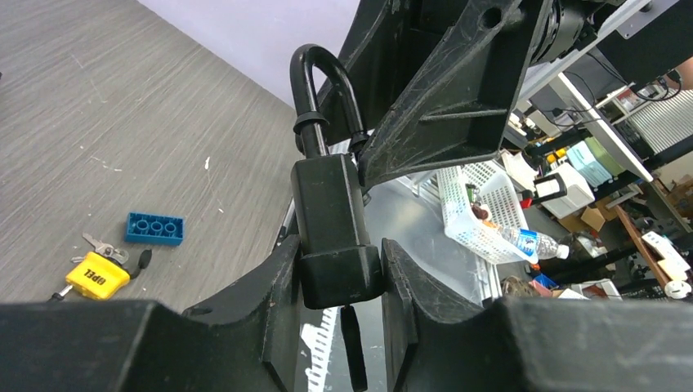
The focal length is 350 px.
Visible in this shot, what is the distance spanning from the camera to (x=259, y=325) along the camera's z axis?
2.84 inches

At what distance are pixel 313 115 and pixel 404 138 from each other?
0.04m

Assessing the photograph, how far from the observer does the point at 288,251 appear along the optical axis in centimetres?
11.9

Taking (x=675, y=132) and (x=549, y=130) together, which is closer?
(x=549, y=130)

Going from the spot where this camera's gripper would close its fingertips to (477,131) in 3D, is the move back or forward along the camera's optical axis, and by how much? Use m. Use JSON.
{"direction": "forward", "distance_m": 0.026}

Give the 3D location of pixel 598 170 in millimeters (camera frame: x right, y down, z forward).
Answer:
(2867, -303, 3977)

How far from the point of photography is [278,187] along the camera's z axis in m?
0.64

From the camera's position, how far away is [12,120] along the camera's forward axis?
426mm

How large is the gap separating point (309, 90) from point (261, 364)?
9.2cm

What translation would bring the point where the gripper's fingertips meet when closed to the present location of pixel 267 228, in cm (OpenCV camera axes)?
(-12.4, 3.2, 41.9)

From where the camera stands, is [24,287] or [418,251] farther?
[418,251]

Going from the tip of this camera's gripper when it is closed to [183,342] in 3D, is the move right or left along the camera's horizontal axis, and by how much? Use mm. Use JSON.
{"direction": "left", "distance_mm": 18}

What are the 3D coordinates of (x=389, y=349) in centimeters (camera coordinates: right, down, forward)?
(1.3, 4.8, 10.9)

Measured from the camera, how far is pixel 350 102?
0.16 m

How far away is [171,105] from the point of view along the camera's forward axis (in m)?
0.59

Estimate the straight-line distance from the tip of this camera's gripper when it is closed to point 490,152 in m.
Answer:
0.09

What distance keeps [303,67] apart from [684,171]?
6.25 meters

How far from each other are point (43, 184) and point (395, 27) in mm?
448

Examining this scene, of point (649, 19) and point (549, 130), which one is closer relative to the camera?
point (649, 19)

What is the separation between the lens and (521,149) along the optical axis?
1.33 metres

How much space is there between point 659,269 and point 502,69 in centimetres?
283.3

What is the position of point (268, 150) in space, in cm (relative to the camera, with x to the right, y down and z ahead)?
(-15.0, -8.9, 67.6)

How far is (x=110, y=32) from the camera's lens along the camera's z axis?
60.1 centimetres

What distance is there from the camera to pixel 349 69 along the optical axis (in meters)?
0.17

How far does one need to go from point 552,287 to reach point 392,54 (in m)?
3.25

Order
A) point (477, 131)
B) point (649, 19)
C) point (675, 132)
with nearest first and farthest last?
1. point (477, 131)
2. point (649, 19)
3. point (675, 132)

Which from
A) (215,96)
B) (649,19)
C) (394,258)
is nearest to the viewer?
(394,258)
